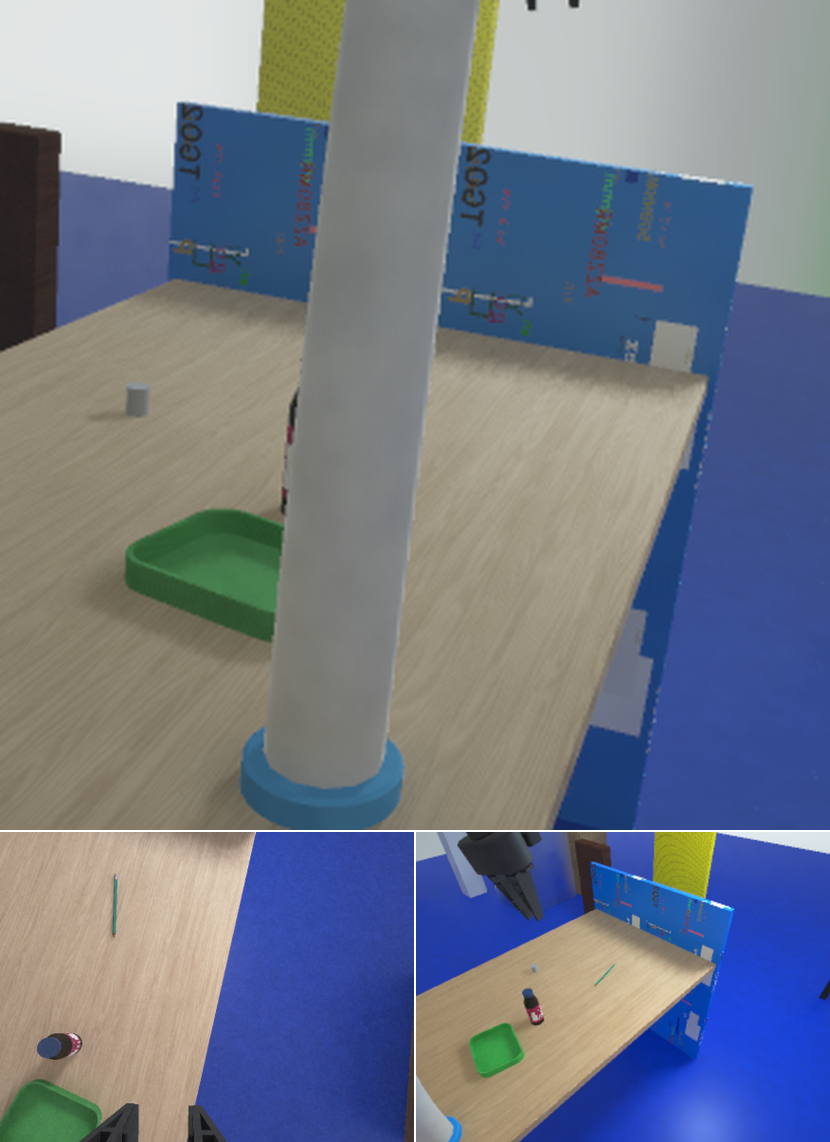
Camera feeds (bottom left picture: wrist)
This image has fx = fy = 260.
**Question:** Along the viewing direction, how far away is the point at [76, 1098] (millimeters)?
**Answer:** Close to 444 millimeters.

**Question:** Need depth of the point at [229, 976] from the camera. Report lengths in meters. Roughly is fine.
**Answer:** Roughly 1.29 meters.

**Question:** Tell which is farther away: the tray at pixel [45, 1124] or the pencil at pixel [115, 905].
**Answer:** The pencil is further away.

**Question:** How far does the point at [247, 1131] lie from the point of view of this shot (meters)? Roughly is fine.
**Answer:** Estimated at 1.18 meters.

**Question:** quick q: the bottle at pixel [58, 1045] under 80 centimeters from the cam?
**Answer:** Yes.

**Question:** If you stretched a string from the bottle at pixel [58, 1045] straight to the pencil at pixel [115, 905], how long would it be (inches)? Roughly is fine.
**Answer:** Best guess: 13 inches.

